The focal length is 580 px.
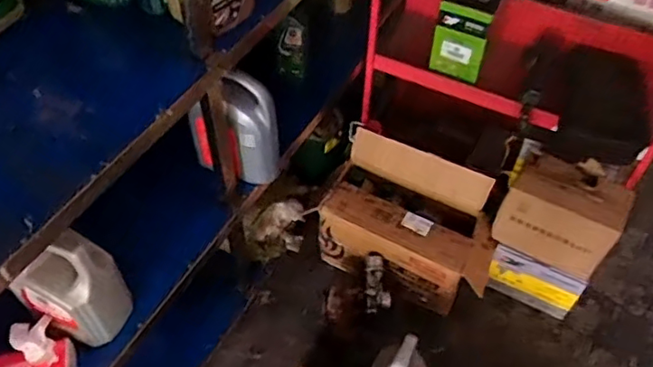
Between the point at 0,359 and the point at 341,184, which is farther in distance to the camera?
the point at 341,184

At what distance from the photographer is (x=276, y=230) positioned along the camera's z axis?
1.71 meters

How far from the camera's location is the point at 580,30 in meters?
1.62

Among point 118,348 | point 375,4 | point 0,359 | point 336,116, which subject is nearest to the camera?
point 0,359

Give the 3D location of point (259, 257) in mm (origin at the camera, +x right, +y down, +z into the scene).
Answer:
(-199, 217, 1704)

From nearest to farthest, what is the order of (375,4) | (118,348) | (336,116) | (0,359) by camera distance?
(0,359) → (118,348) → (375,4) → (336,116)

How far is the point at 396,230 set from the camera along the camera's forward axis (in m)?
1.59

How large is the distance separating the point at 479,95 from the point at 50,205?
1.15m

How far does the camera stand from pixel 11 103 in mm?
1036

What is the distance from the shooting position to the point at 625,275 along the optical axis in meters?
1.84

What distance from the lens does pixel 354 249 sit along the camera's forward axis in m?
1.70

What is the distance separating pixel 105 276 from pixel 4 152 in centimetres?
27.5

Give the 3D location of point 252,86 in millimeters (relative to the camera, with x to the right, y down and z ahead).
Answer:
(-153, -202, 1200)

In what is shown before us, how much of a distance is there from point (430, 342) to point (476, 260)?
0.909ft

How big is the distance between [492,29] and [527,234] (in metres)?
0.56

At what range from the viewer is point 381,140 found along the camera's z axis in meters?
1.70

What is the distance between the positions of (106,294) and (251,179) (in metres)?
0.45

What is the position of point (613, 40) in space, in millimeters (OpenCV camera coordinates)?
(811, -405, 1632)

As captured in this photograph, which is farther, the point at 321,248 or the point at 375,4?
the point at 321,248

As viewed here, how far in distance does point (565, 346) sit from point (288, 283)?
32.35 inches

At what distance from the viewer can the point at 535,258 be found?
1596 millimetres

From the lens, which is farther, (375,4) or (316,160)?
(316,160)

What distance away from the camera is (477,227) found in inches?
63.48
